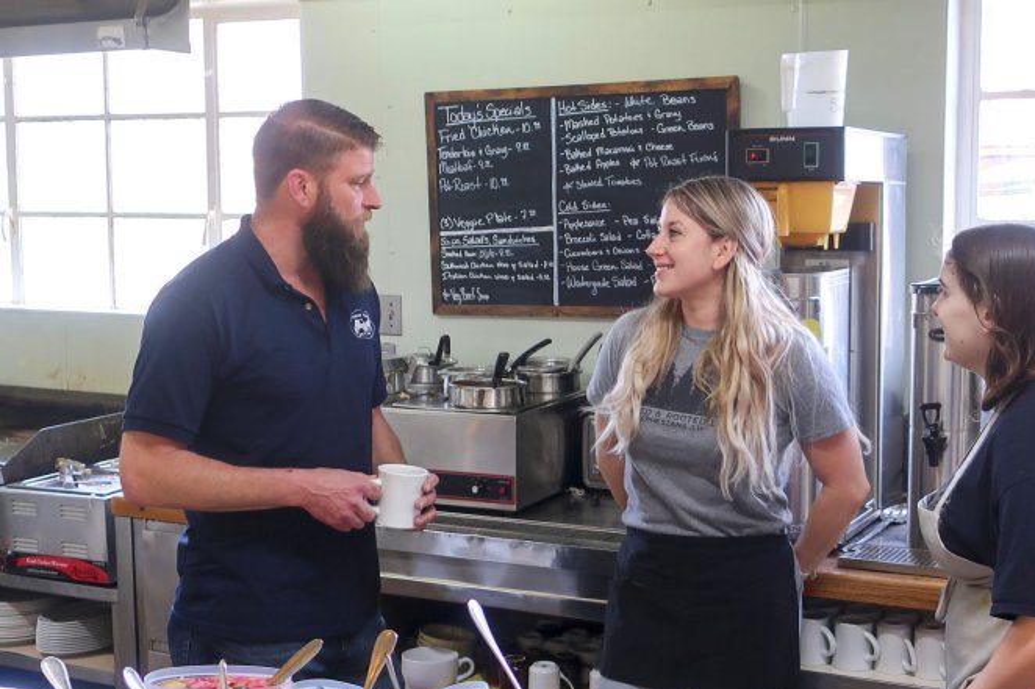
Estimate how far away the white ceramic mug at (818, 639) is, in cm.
290.8
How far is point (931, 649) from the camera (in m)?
2.809
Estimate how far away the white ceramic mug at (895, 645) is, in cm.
284.2
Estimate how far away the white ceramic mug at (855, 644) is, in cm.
286.1
